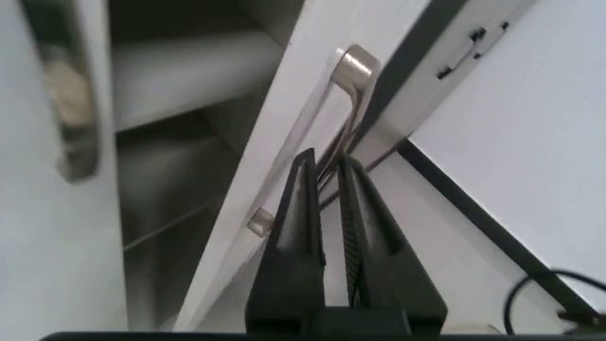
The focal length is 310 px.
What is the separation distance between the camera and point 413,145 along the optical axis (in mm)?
1072

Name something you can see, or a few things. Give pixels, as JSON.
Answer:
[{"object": "handle", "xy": [352, 71]}]
